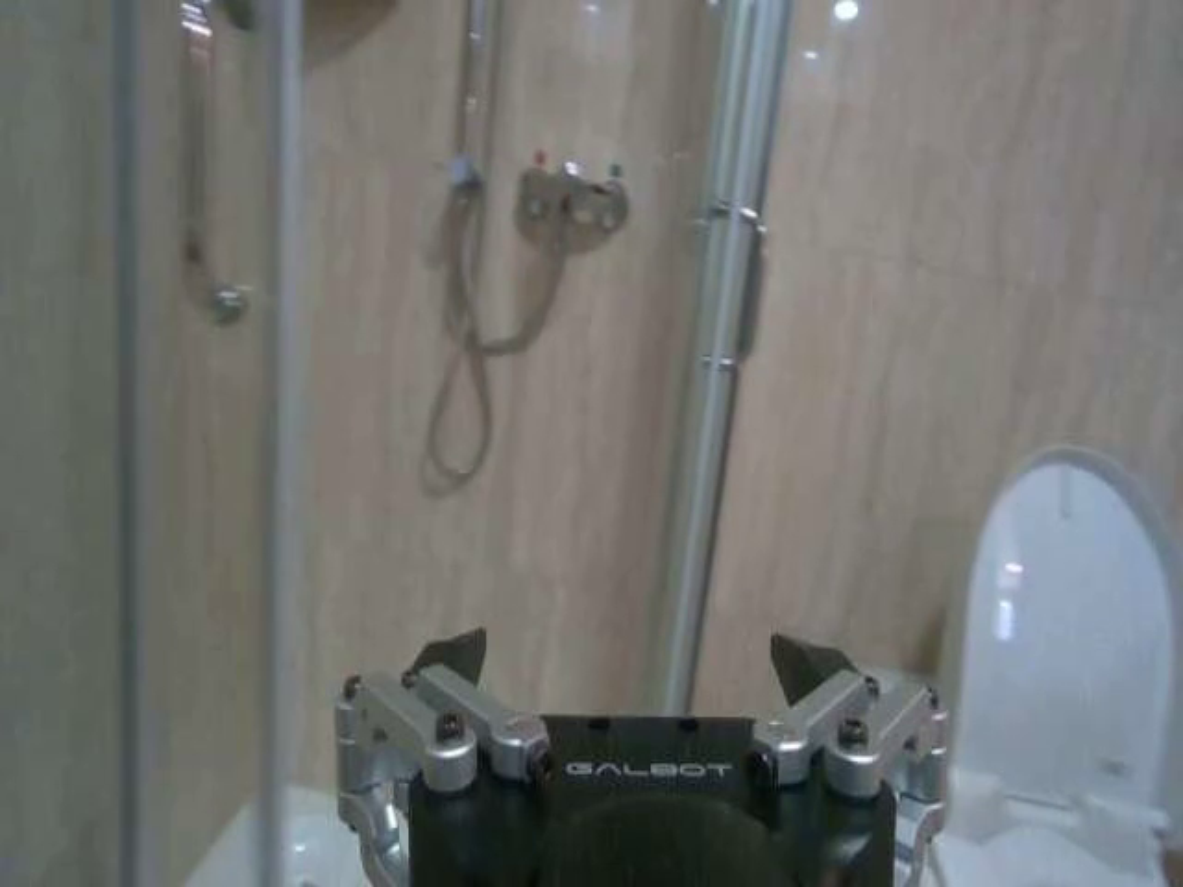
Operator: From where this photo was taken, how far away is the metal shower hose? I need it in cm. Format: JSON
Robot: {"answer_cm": 116.9}
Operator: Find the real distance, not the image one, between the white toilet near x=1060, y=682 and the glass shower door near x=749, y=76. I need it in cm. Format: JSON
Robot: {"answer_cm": 86.1}
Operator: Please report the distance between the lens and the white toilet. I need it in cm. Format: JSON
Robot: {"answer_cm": 96.7}
